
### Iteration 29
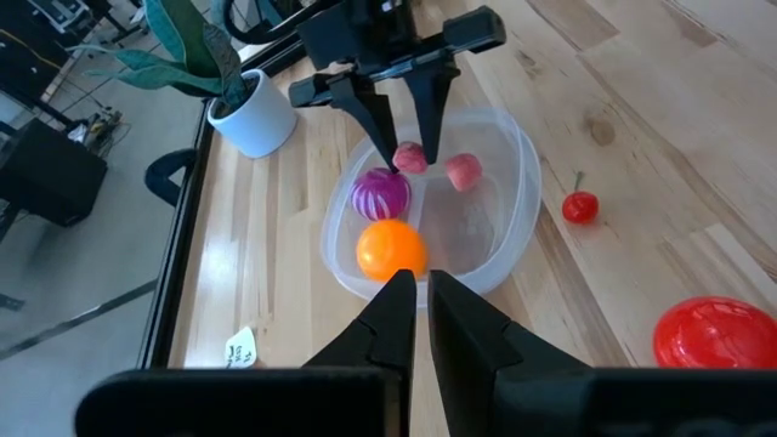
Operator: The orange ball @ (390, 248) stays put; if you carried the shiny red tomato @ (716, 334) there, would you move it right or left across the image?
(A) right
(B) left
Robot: (B) left
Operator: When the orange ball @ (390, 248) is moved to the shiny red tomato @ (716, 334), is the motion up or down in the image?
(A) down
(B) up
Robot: (A) down
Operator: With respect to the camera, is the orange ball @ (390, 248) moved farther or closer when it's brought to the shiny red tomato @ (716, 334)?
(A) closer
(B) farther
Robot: (A) closer

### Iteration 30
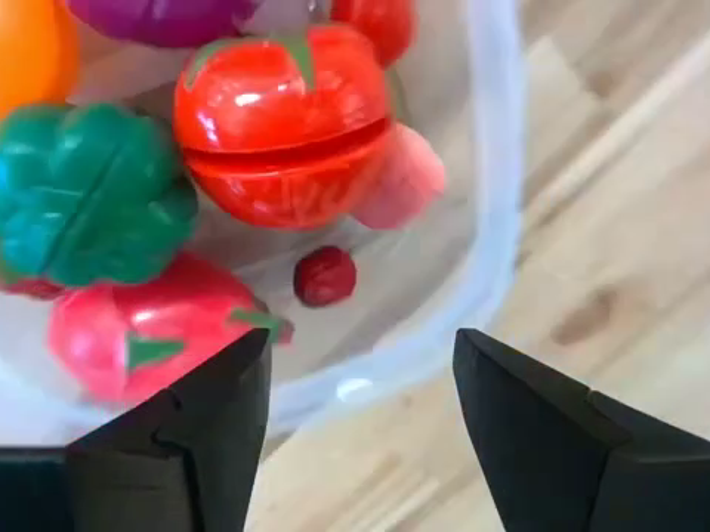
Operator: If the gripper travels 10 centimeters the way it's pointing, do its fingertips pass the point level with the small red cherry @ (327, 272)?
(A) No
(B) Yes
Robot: (B) Yes
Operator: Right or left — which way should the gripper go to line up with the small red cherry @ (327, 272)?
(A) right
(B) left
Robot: (B) left
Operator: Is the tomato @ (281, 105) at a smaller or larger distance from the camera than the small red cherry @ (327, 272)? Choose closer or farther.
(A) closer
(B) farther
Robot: (A) closer
